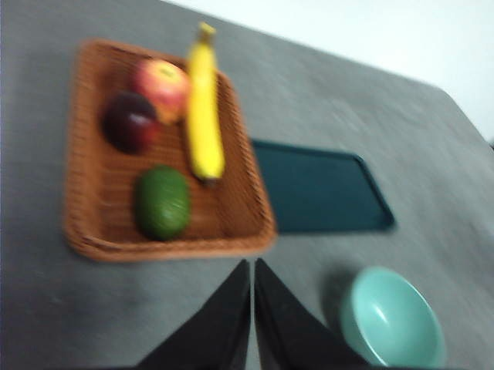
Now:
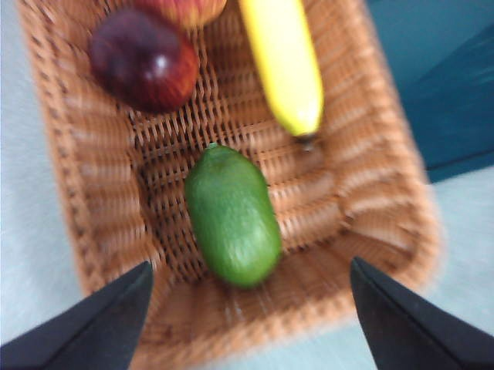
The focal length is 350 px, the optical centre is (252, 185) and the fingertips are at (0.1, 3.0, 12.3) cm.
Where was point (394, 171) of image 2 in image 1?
[254, 194]
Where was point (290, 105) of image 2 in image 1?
[206, 161]
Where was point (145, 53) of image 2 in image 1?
[133, 112]
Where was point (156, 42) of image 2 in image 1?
[140, 108]
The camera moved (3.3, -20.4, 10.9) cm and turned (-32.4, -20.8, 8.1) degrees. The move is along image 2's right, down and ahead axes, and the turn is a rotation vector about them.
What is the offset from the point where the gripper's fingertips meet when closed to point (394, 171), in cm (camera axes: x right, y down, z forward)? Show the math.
Match in image 1: (254, 194)
Lens distortion: small
With the camera's turn undone = (254, 194) rotated by (32.4, 20.8, -8.1) degrees = (388, -47)
Disparity in y = -47 - 171 = -218 px
Pixels from centre = -47 - 185 = -232 px
Depth = (focal length · move down - pixels from centre · move ahead) / disparity = (350 · (-20.4) - (-232) · 10.9) / (-218) = (-7140 - (-2528.8)) / (-218) = -4611.2 / (-218) = 21.2 cm
Right of the camera = (x - centre x) · depth / focal length = (394 - 252) · 21.2 / 350 = 8.6 cm
Down from the camera = (y - centre y) · depth / focal length = (171 - 185) · 21.2 / 350 = -0.8 cm
From the fingertips = (right, down, depth) - fingertips = (8.6, -0.8, 21.2) - (0.1, 3.0, 12.3) = (8.5, -3.8, 8.9) cm
Between the fingers? no
